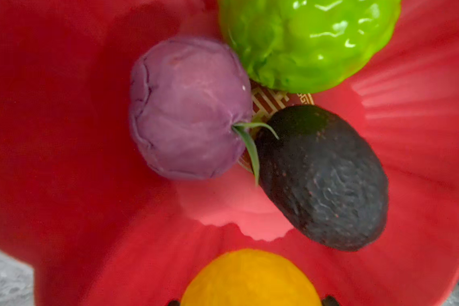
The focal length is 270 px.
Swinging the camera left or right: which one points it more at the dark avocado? right
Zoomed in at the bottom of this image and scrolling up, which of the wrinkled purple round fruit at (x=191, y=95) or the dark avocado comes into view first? the dark avocado
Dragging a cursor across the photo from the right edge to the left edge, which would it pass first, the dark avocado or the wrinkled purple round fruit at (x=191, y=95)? the dark avocado
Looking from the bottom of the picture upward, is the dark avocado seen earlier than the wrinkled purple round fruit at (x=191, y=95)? yes
